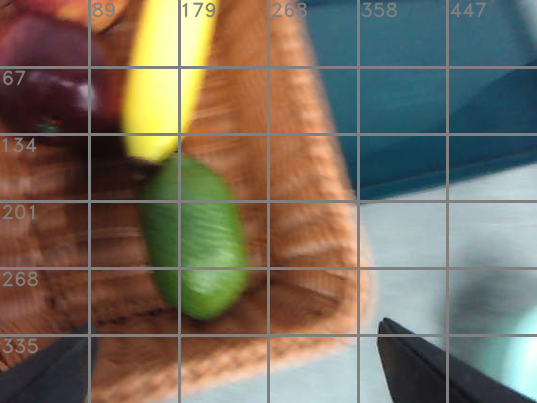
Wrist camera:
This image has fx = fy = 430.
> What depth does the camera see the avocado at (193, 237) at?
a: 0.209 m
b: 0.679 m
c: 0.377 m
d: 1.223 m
a
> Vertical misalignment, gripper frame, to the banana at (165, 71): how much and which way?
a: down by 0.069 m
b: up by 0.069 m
b
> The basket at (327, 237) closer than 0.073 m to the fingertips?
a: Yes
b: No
b
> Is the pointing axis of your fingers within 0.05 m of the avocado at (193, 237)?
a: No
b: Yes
b
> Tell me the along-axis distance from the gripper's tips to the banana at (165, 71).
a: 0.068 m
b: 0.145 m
b
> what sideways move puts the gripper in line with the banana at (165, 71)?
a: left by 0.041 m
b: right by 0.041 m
a
